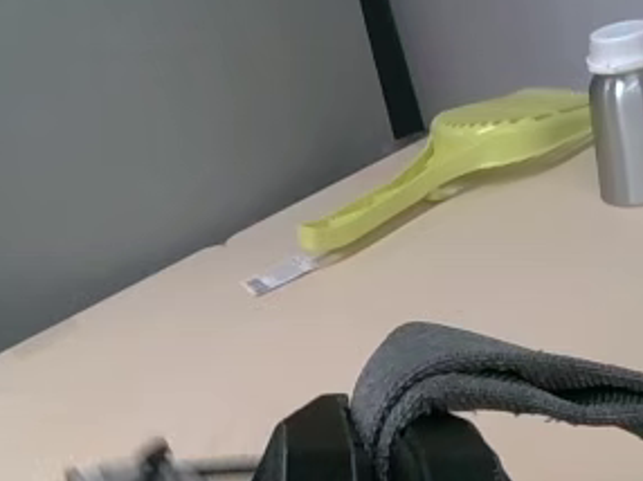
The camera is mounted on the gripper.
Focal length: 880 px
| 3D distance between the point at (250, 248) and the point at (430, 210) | 15.8 cm |
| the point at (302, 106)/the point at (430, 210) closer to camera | the point at (430, 210) |
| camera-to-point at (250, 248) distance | 76.8 cm |
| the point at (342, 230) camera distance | 69.8 cm |
